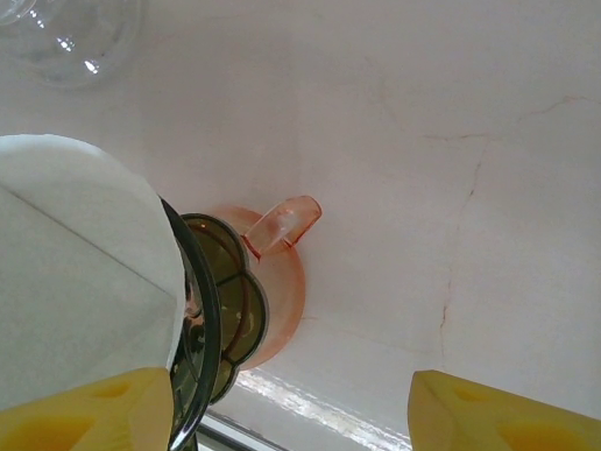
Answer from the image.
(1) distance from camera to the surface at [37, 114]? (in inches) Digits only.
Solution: 13.3
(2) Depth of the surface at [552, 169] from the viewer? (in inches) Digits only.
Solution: 10.7
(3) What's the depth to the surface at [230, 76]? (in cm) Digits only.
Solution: 31.1
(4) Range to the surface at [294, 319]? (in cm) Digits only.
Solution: 28.5
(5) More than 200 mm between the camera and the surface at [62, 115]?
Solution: Yep.
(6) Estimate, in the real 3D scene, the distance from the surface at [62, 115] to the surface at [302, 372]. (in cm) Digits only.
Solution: 25.4
